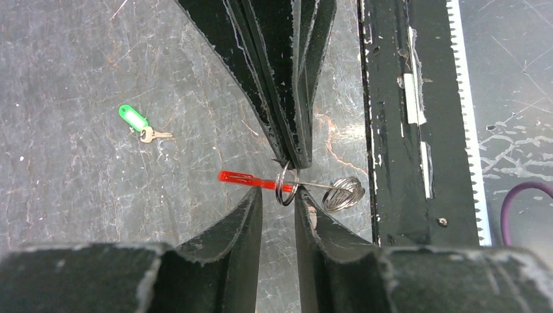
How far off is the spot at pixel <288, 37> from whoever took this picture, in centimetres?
Roughly 8.4 centimetres.
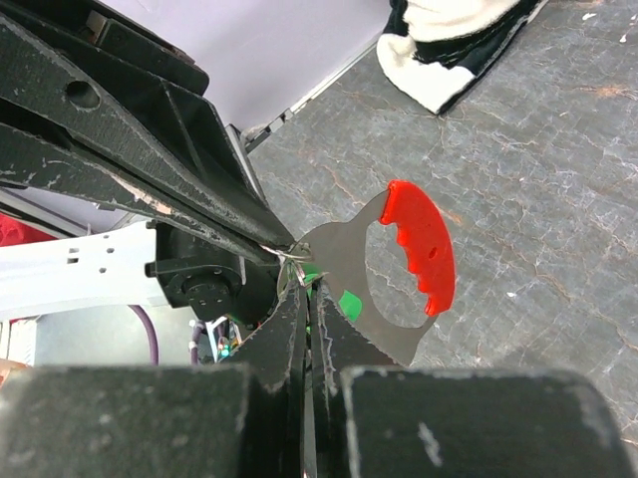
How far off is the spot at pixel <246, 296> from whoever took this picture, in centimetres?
Roughly 41.0 centimetres.
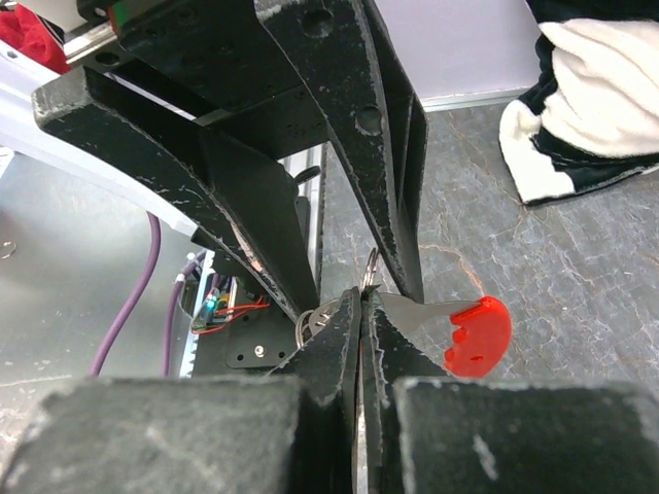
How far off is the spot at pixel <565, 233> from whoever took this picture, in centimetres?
Roughly 42.8 centimetres.
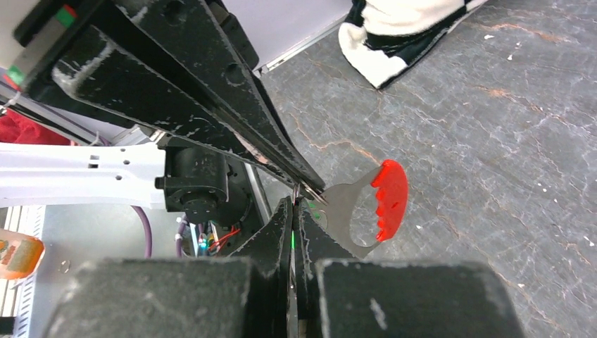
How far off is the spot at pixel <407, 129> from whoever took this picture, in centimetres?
Roughly 40.5 centimetres.
